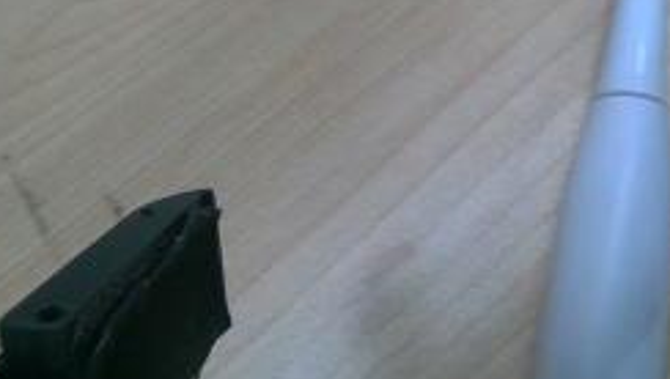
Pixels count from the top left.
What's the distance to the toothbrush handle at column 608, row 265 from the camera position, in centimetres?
11.3 cm.
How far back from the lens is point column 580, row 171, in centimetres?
12.2 cm.
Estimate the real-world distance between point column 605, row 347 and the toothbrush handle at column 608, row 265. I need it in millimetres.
16 mm.
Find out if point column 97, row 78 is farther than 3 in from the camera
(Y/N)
Y.
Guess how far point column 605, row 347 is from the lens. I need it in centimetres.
11.0 cm.
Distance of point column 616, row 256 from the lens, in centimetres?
11.3 cm.
